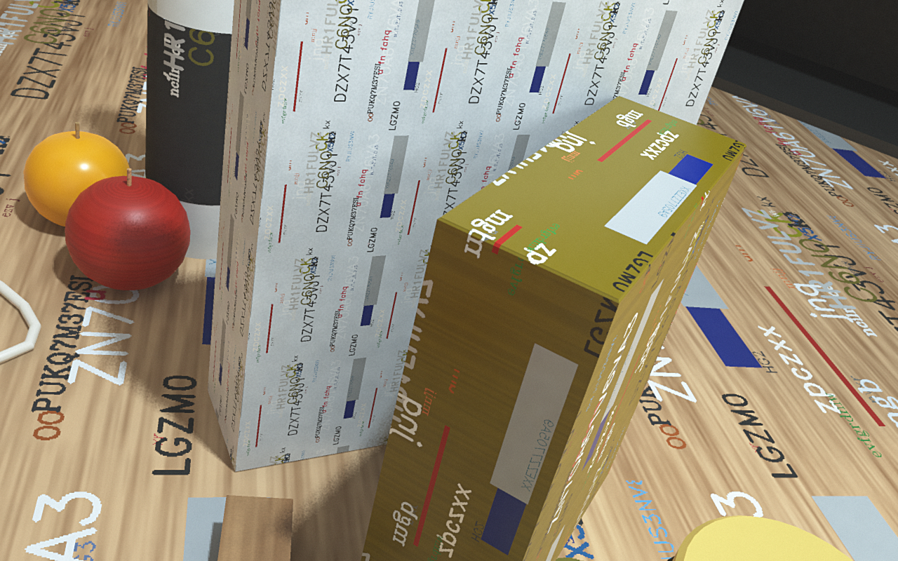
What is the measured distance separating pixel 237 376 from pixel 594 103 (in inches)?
7.96

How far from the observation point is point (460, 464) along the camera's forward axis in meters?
0.296

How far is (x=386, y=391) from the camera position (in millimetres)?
433

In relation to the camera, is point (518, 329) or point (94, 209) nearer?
point (518, 329)

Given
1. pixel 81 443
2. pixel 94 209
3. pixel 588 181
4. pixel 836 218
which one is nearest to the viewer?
pixel 588 181

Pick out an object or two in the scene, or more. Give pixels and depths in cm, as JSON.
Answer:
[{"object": "box", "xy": [543, 336], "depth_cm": 25.8}]

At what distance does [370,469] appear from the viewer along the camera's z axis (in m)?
0.440

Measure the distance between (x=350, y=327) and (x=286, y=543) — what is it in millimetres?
97

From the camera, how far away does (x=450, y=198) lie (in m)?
0.380

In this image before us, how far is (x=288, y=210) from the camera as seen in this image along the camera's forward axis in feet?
1.142

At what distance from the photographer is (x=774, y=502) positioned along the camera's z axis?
1.576ft

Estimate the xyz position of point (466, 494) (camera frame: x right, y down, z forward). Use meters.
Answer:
(0.006, 0.074, 0.301)

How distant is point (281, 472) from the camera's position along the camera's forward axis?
42.7 centimetres

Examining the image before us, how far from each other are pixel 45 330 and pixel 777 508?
1.347 feet

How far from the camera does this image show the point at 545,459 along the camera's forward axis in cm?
27.7

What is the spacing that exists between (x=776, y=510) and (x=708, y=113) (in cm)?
63.3

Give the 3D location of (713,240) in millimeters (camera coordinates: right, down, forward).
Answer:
(223, -34, 736)

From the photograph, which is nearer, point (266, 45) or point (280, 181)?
point (266, 45)
